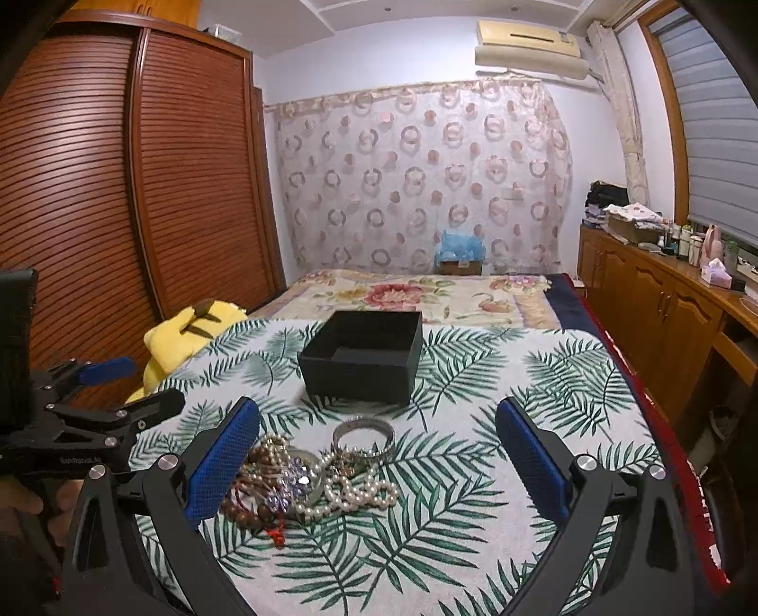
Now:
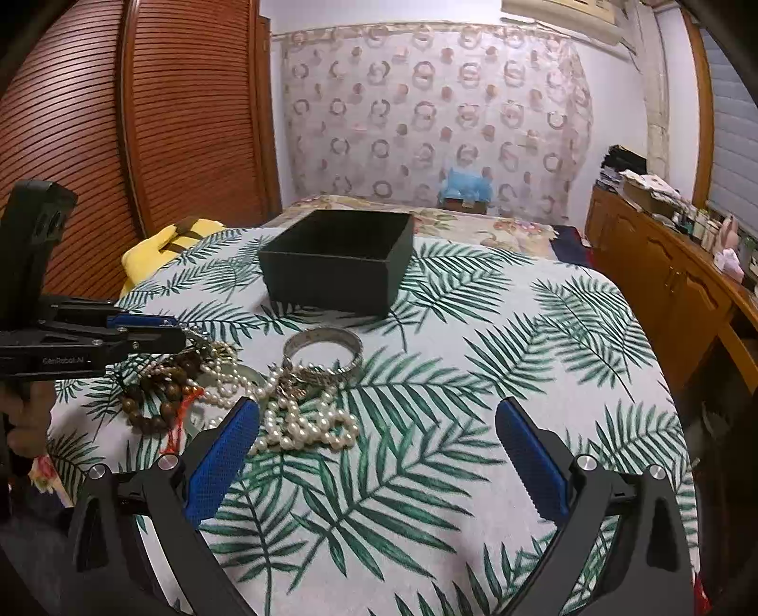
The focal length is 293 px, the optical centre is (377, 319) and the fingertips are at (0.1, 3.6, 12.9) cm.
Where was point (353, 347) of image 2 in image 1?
[386, 432]
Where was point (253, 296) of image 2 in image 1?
[292, 390]
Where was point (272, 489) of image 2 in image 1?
[339, 541]
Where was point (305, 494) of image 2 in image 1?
[365, 542]
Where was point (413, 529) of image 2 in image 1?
[446, 556]
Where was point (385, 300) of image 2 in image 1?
[407, 392]
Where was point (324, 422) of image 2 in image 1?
[373, 490]
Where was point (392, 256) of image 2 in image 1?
[410, 357]
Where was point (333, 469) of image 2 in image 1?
[384, 522]
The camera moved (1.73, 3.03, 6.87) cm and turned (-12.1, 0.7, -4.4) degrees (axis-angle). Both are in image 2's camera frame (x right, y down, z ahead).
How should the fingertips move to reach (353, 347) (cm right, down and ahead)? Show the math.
Match in image 1: (386, 432)
Lens distortion: small
Corrected for the turn = (386, 432) rotated by (12.1, -0.7, 4.4) degrees = (376, 366)
Disparity in x = 376 - 353 = 23 px
Pixels from centre = 376 - 377 = -1 px
Depth = (focal length * move right - pixels from centre * move ahead) / disparity = (293 * 1.73 - (-1) * 6.87) / 23 = (506.89 - (-6.87)) / 23 = 513.76 / 23 = 22.3 cm
Right of the camera = (x - centre x) * depth / focal length = (353 - 377) * 22.3 / 293 = -1.8 cm
Down from the camera = (y - centre y) * depth / focal length = (347 - 319) * 22.3 / 293 = 2.1 cm
Offset = (right, down, depth) - fingertips = (-1.8, 2.1, 22.3) - (0.1, 3.6, 12.9) = (-1.9, -1.5, 9.4) cm
Between the fingers? no
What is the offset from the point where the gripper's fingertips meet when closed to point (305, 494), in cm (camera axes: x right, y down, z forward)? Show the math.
Match in image 1: (365, 542)
Lens distortion: too large to triangulate
Depth by eye ≈ 13.9 cm
Right of the camera ≈ -4.0 cm
Down from the camera ≈ 9.8 cm
Offset = (right, down, depth) - fingertips = (-4.0, 9.8, 13.9) - (0.1, 3.6, 12.9) = (-4.1, 6.2, 1.0) cm
Between the fingers? no
